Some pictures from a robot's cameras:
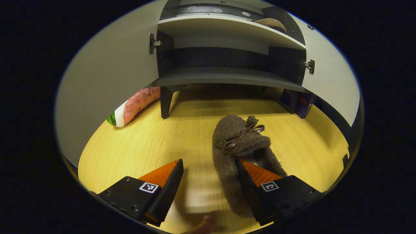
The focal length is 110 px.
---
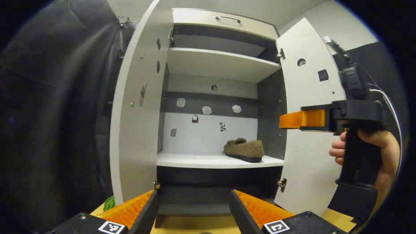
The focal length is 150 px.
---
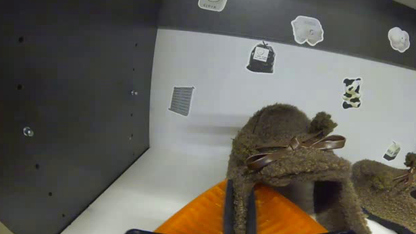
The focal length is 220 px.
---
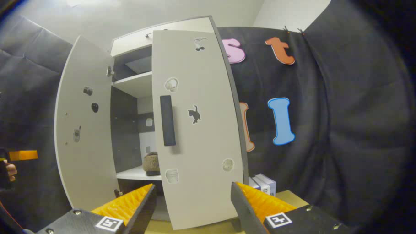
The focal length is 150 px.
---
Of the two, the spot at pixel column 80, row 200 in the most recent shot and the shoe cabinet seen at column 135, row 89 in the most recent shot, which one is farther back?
The shoe cabinet seen at column 135, row 89 in the most recent shot.

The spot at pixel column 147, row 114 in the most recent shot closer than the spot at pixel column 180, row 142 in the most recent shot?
No.

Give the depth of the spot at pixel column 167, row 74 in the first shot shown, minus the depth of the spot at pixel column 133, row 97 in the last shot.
-51.0 centimetres.

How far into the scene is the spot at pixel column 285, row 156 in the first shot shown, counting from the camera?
16.5 centimetres.

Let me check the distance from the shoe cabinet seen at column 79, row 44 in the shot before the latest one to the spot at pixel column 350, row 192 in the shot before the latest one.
22.2 centimetres.

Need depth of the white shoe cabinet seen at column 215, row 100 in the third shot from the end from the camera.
71.0 centimetres.

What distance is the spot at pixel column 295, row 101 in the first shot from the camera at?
25.7 centimetres.

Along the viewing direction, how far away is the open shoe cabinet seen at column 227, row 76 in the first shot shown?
22.3 centimetres.

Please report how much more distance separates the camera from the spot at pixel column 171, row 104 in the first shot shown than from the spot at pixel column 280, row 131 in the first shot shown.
10.5 centimetres.

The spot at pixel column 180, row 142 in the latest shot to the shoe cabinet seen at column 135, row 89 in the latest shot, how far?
46.6 centimetres.

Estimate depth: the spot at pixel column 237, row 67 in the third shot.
26.2 centimetres.

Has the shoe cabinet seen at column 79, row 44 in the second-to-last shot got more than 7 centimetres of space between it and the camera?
Yes.

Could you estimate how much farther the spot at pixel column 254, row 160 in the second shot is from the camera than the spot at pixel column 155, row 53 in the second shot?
16.3 centimetres.

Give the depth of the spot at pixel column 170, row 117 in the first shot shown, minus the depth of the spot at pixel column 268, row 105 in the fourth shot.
-53.2 centimetres.

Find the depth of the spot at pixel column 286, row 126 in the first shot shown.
24.6 centimetres.

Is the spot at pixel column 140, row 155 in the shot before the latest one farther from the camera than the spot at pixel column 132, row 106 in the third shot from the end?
Yes.

